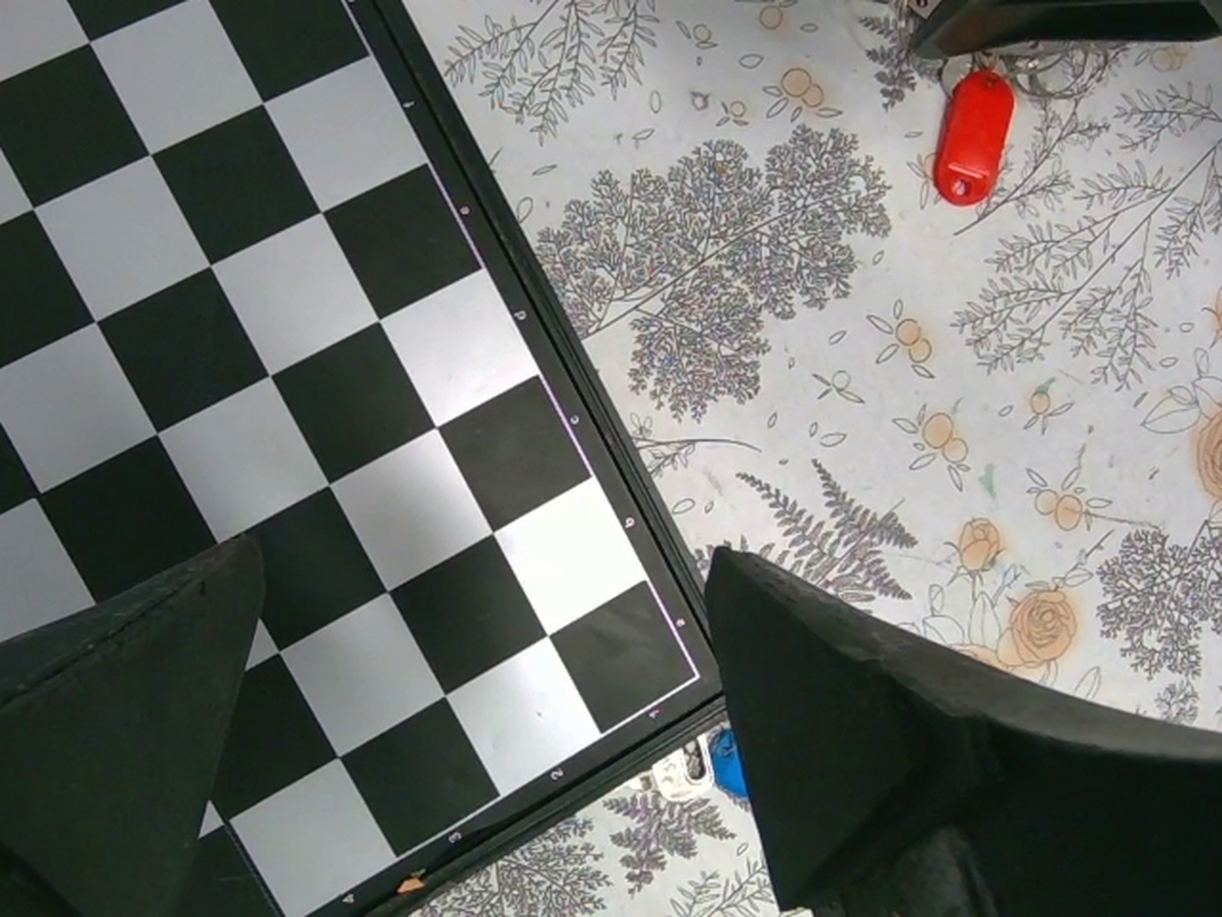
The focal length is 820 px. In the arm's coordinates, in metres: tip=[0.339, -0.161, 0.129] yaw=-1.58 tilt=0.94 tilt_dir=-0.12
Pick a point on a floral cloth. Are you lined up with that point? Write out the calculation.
Floral cloth: pixel (955, 402)
Going straight down, the gripper lands at: (436, 548)
Offset right in the picture ≈ 0.188 m
Offset up in the picture ≈ 0.051 m
Picture right, in the arm's axes = (cos(yaw), sin(yaw)) = (cos(-1.58), sin(-1.58)) = (-0.009, -1.000)
Picture up, in the arm's axes = (-sin(yaw), cos(yaw)) = (1.000, -0.009)
Move = offset right × picture right + offset up × picture up = 0.188 × (-0.009, -1.000) + 0.051 × (1.000, -0.009) = (0.049, -0.188) m
Target = tip + move = (0.339, -0.161) + (0.049, -0.188) = (0.388, -0.349) m
Distance to move = √(0.049² + (-0.188)²) = 0.194 m
Lined up (within 0.02 m)? 0.194 ≥ 0.02, so no
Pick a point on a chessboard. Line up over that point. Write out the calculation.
Chessboard: pixel (113, 319)
Going straight down, the gripper lands at: (436, 548)
Offset right in the picture ≈ -0.092 m
Offset up in the picture ≈ 0.065 m
Picture right, in the arm's axes = (cos(yaw), sin(yaw)) = (cos(-1.58), sin(-1.58)) = (-0.009, -1.000)
Picture up, in the arm's axes = (-sin(yaw), cos(yaw)) = (1.000, -0.009)
Move = offset right × picture right + offset up × picture up = -0.092 × (-0.009, -1.000) + 0.065 × (1.000, -0.009) = (0.066, 0.091) m
Target = tip + move = (0.339, -0.161) + (0.066, 0.091) = (0.405, -0.070) m
Distance to move = √(0.066² + 0.091²) = 0.112 m
Lined up to begin with (within 0.02 m)? 0.112 ≥ 0.02, so no
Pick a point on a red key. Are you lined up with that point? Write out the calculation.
Red key: pixel (984, 96)
Going straight down, the gripper lands at: (436, 548)
Offset right in the picture ≈ 0.197 m
Offset up in the picture ≈ 0.160 m
Picture right, in the arm's axes = (cos(yaw), sin(yaw)) = (cos(-1.58), sin(-1.58)) = (-0.009, -1.000)
Picture up, in the arm's axes = (-sin(yaw), cos(yaw)) = (1.000, -0.009)
Move = offset right × picture right + offset up × picture up = 0.197 × (-0.009, -1.000) + 0.160 × (1.000, -0.009) = (0.158, -0.198) m
Target = tip + move = (0.339, -0.161) + (0.158, -0.198) = (0.497, -0.359) m
Distance to move = √(0.158² + (-0.198)²) = 0.253 m
Lined up (within 0.02 m)? 0.253 ≥ 0.02, so no
